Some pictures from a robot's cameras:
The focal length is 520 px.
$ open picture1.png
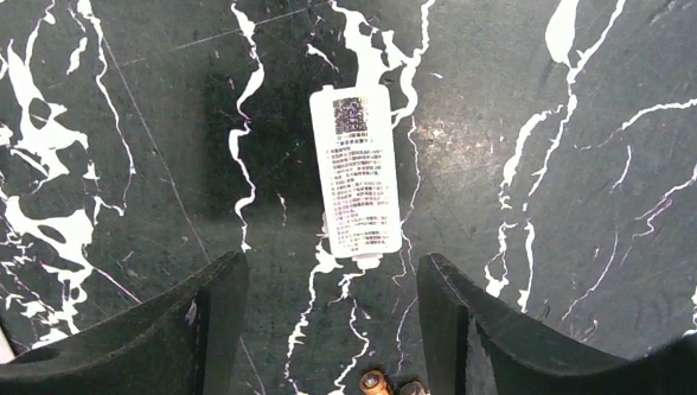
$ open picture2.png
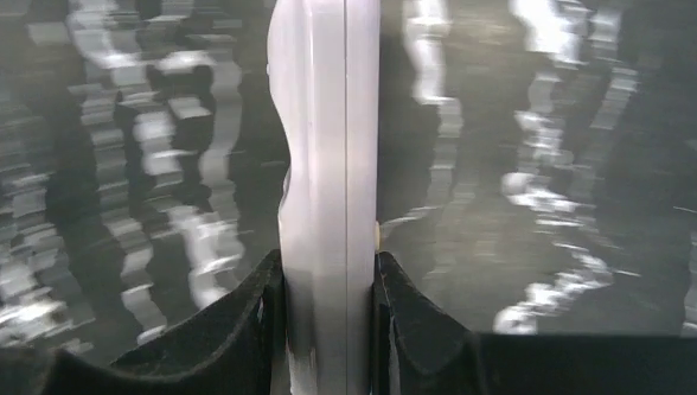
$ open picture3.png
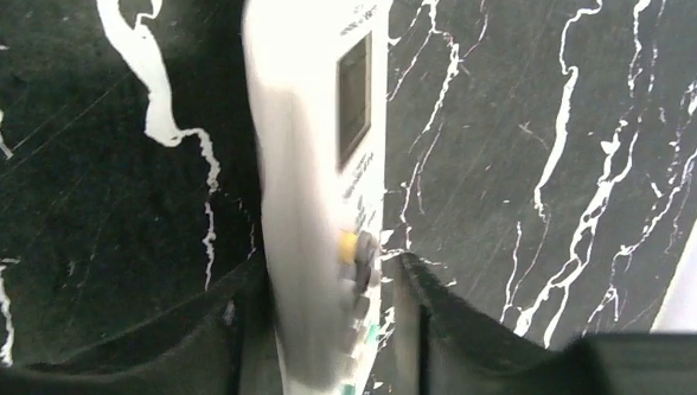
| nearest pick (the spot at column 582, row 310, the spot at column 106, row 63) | spot at column 106, row 63 |
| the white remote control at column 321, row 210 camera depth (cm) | 11.2 |
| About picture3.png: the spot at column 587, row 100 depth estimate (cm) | 19.5 |
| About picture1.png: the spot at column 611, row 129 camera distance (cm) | 16.6 |
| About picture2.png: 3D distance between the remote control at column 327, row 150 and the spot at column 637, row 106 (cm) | 18.6 |
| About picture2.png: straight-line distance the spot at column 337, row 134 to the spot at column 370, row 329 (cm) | 4.6 |
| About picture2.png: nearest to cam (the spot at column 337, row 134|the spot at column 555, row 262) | spot at column 337, row 134 |
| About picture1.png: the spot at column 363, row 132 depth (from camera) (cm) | 16.1 |
